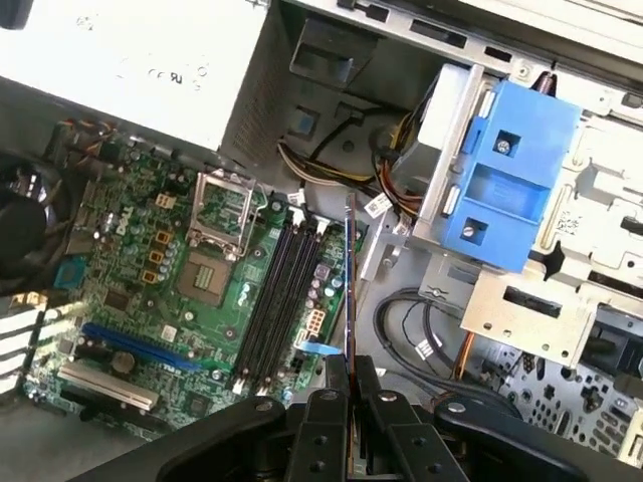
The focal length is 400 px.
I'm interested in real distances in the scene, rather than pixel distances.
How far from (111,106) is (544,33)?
21.0cm

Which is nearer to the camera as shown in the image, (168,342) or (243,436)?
(243,436)

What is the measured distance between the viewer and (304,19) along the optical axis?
0.677ft

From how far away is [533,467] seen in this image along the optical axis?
8.6 centimetres

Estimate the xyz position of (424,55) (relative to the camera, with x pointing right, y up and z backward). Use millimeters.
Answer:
(51, 95, -198)

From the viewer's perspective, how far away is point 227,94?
0.651 ft

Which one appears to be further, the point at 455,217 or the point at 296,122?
the point at 296,122

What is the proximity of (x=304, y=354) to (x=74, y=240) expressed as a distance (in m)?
0.22

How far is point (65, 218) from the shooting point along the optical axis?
0.29 m

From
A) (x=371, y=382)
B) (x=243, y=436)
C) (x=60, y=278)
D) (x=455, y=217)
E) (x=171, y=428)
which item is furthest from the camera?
(x=171, y=428)

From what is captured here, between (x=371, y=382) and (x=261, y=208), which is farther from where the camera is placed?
(x=261, y=208)

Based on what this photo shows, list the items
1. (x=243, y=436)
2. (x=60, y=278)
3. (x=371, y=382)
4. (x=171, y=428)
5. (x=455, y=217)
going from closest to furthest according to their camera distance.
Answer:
(x=243, y=436)
(x=371, y=382)
(x=455, y=217)
(x=60, y=278)
(x=171, y=428)

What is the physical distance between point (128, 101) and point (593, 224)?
24.0 cm

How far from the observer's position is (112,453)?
0.33 meters

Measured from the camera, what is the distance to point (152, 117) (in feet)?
0.66

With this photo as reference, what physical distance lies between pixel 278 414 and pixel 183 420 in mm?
298

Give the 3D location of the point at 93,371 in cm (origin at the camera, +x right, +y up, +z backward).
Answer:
(-20.3, -11.2, -35.1)

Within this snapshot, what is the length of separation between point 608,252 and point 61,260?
1.173 ft

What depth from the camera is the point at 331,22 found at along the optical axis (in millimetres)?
194

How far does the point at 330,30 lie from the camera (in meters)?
0.20

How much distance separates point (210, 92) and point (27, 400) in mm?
342

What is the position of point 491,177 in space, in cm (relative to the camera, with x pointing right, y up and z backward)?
(8.1, 3.3, -19.0)

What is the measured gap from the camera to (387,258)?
33.3 centimetres
